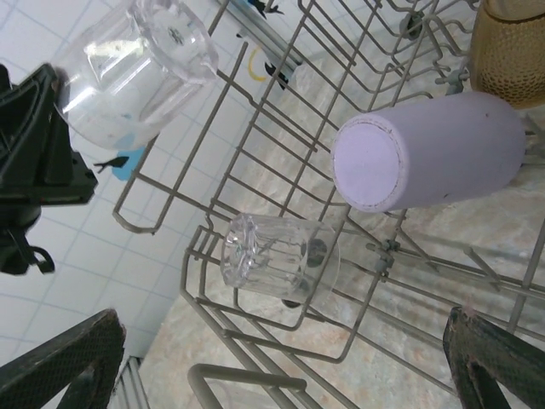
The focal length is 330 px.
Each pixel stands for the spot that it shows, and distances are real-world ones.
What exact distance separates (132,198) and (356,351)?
0.508 metres

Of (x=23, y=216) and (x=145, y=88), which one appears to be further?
(x=23, y=216)

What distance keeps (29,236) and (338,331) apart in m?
0.542

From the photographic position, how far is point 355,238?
37.7cm

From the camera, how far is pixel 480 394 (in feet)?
0.259

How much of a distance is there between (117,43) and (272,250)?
0.191m

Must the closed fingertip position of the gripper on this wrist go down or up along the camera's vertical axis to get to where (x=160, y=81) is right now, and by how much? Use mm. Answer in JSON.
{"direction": "up", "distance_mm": 109}

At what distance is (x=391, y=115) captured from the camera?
0.631ft

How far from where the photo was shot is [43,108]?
0.213 m

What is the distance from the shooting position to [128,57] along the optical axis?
0.194 meters

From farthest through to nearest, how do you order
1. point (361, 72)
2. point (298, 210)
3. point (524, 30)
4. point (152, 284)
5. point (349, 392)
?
point (152, 284) → point (361, 72) → point (298, 210) → point (349, 392) → point (524, 30)

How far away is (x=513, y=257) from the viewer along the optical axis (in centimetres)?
25.5

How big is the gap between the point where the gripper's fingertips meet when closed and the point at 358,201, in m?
0.133

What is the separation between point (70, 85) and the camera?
21.1cm

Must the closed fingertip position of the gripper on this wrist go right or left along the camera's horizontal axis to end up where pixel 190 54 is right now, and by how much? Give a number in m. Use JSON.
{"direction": "left", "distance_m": 0.056}

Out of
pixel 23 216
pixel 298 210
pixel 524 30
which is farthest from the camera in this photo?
pixel 298 210

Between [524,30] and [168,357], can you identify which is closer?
[524,30]

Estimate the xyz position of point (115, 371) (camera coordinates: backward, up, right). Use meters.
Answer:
(-0.092, -0.046, -0.045)

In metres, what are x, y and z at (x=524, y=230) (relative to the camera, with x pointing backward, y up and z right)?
(-0.258, -0.020, 0.194)

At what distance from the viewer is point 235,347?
210 mm

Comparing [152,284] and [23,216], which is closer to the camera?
[23,216]

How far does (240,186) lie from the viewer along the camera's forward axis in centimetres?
66.8

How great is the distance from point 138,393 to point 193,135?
19.70 inches

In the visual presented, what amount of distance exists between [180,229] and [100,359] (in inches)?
25.27

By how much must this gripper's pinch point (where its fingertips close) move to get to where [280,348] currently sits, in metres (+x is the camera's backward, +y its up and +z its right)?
(-0.167, -0.078, 0.002)

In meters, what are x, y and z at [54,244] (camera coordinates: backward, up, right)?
(-0.589, -0.070, -0.394)

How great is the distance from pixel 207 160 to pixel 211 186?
0.184 feet
